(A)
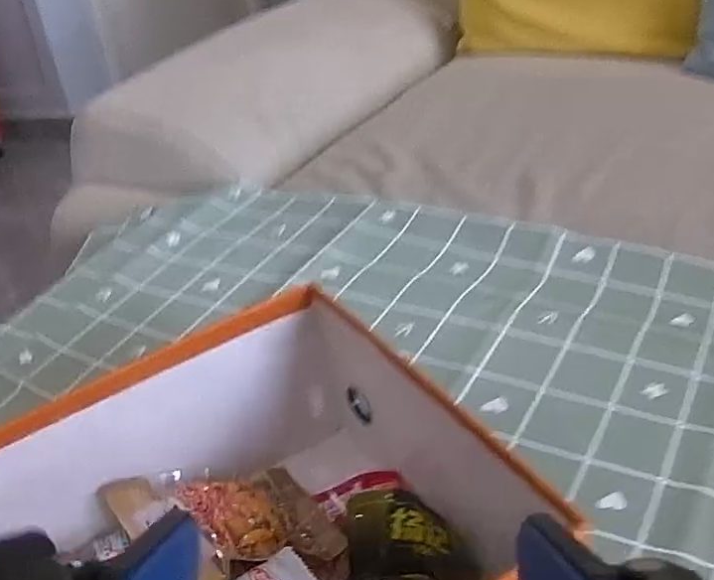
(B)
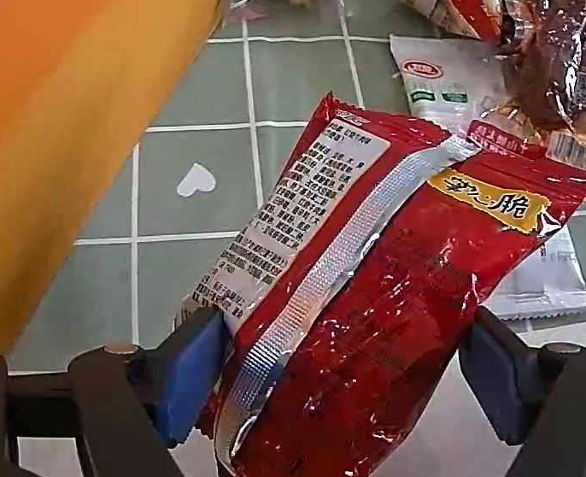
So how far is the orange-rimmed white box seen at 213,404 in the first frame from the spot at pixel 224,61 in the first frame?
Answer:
674 mm.
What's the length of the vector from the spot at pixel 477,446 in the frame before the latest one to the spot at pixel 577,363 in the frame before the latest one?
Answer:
216 mm.
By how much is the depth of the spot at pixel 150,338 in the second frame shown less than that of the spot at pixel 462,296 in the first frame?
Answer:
365 mm.
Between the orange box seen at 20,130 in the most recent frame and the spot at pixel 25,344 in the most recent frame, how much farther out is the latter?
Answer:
47 mm.
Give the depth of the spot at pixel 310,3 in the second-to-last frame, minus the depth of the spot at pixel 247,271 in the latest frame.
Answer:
991 mm.
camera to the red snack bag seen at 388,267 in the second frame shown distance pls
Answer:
139 mm.
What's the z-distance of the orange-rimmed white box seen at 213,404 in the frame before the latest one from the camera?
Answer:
403 mm.
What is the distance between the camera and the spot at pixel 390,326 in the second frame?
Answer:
134 mm.
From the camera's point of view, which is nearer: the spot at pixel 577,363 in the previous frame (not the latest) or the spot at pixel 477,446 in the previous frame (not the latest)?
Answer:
The spot at pixel 477,446 in the previous frame (not the latest).
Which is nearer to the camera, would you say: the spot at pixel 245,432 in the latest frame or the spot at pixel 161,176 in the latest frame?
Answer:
The spot at pixel 245,432 in the latest frame.
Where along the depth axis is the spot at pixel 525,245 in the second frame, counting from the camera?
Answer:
137 mm.
